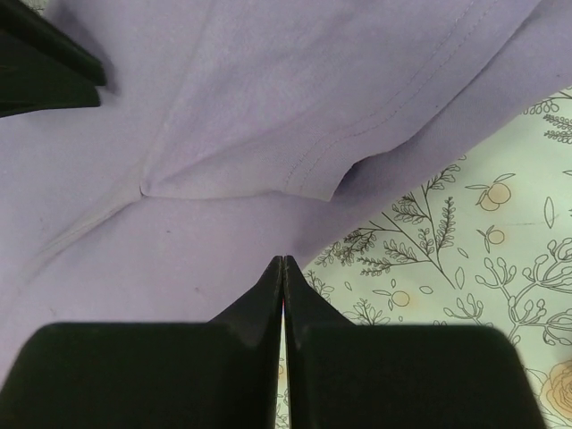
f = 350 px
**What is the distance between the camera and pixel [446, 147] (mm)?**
Somewhere near 141 mm.

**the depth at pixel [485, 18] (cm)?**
12.7 cm.

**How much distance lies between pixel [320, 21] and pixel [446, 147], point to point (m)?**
I get 0.075 m.

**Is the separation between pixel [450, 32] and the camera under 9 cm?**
Nope

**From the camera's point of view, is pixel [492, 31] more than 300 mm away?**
Nope

